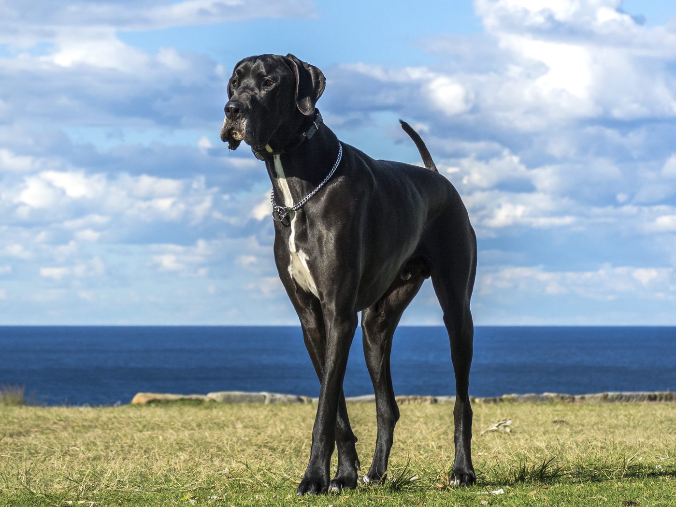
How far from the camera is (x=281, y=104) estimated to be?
5349mm

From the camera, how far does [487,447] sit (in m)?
8.88

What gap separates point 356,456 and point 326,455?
1.74 ft

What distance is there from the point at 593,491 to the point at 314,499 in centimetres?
192

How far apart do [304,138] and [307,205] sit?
45 centimetres

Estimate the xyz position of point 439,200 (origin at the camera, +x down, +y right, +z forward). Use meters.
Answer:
(-0.43, 0.82, 6.66)

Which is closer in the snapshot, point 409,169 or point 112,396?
point 409,169

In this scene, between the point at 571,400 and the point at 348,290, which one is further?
the point at 571,400

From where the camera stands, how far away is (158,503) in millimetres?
5488

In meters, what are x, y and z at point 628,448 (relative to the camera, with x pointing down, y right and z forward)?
(1.95, 2.90, 8.27)

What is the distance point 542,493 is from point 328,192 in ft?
8.04

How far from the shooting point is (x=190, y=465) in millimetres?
7496

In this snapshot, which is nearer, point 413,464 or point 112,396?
point 413,464

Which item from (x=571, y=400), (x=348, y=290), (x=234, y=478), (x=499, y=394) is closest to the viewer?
(x=348, y=290)

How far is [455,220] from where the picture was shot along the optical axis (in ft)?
22.0

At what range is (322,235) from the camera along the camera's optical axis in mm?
5375

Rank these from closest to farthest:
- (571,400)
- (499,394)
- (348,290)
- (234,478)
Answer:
(348,290), (234,478), (571,400), (499,394)

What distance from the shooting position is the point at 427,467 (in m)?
6.99

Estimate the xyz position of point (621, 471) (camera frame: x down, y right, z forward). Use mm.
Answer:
(1735, 2254, 6576)

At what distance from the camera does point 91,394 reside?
73690 mm

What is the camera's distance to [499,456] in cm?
772

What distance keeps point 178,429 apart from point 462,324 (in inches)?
228

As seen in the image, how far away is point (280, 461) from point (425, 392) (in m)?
68.5
